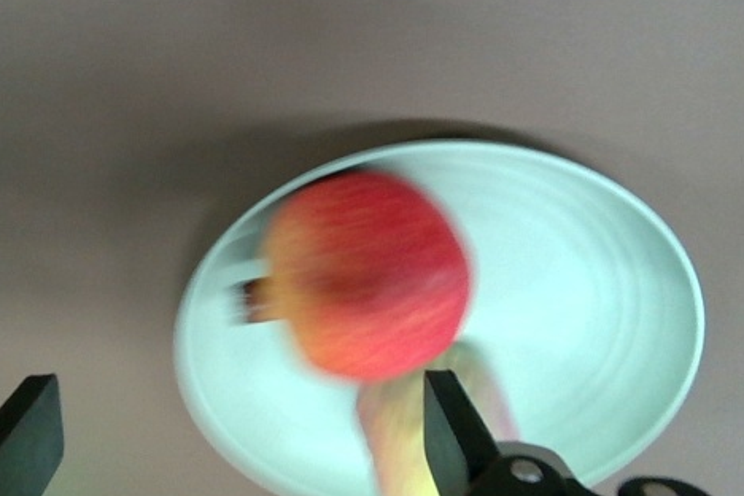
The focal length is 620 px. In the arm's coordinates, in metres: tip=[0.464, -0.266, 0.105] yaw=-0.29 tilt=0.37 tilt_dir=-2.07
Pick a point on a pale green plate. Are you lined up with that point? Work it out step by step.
Pale green plate: pixel (585, 320)
Going straight down, the gripper lands at: (273, 196)
Error right in the image: about 0.141 m
Error up in the image: about -0.066 m
Image right, in the arm's axes = (cos(yaw), sin(yaw)) = (cos(-0.29), sin(-0.29)) = (0.958, -0.286)
Image up, in the arm's axes = (-sin(yaw), cos(yaw)) = (0.286, 0.958)
Move = error right * image right + error up * image up = 0.141 * (0.958, -0.286) + (-0.066) * (0.286, 0.958) = (0.116, -0.104) m
Goal = tip + move = (0.464, -0.266) + (0.116, -0.104) = (0.580, -0.370) m
Length of the move = sqrt(0.116^2 + (-0.104)^2) = 0.156 m
Lined up (within 0.02 m)? 0.156 >= 0.02, so no
